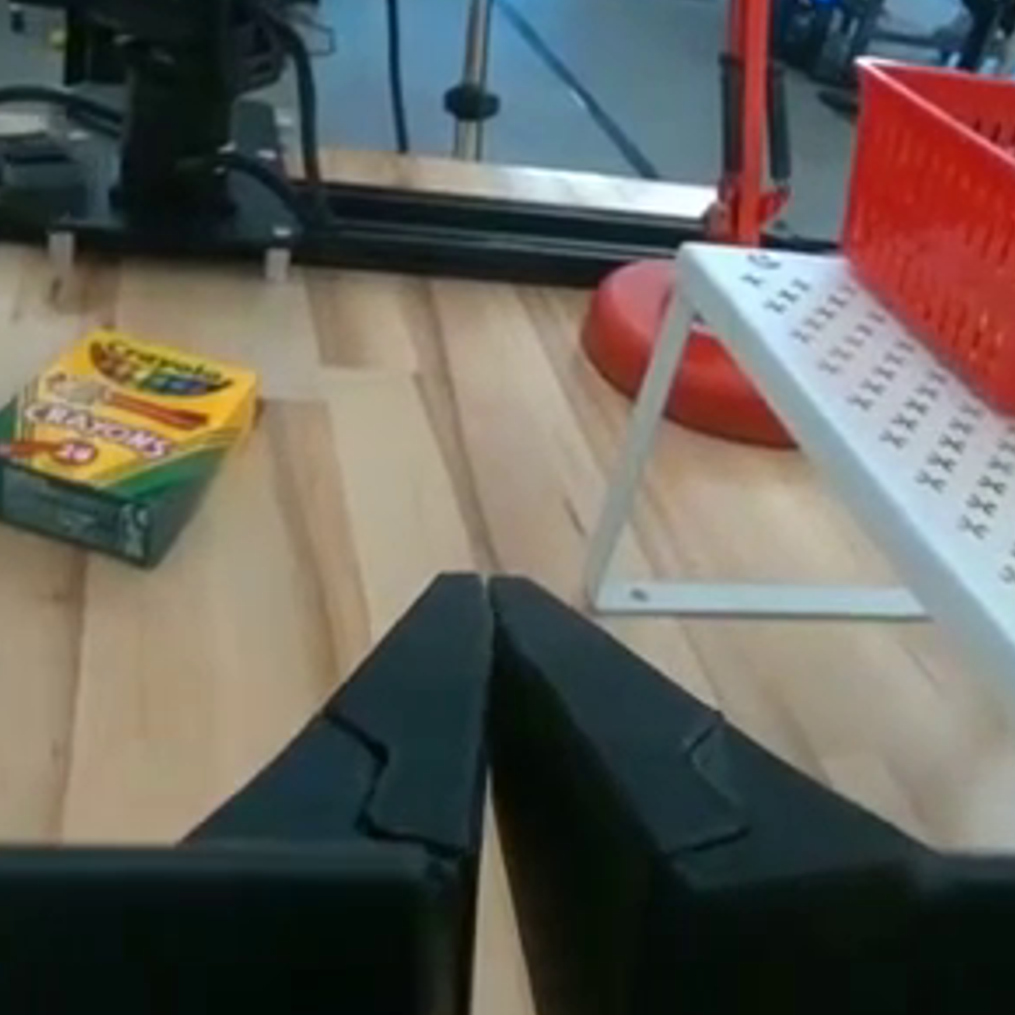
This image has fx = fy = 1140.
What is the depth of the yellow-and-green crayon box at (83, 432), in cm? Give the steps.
Physical span ≈ 7.9 cm
Edges: (0, 407), (214, 473)
Apparent span = sqrt((214 - 0)^2 + (473 - 407)^2) = 224 px
Distance = focal length * physical span / apparent span = 1140 * 7.9 / 224 = 40.2 cm
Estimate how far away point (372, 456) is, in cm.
46.4
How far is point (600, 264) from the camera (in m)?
0.634
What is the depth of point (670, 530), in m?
0.456
